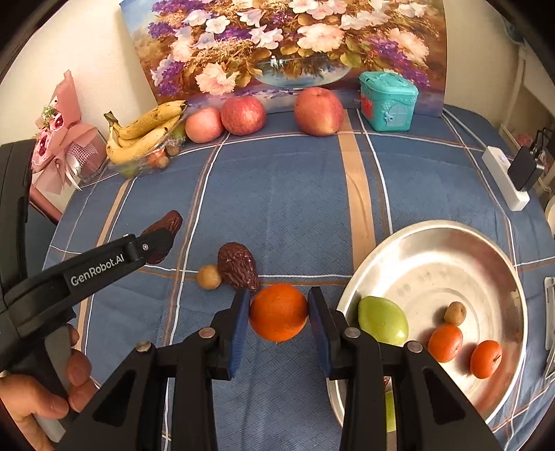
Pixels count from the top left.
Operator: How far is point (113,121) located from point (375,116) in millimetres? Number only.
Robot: 509
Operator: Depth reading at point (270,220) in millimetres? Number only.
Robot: 238
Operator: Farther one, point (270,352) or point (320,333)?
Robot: point (270,352)
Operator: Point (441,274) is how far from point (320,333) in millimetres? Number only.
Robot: 172
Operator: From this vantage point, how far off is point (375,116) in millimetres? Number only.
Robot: 259
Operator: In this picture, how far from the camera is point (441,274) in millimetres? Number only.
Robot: 168
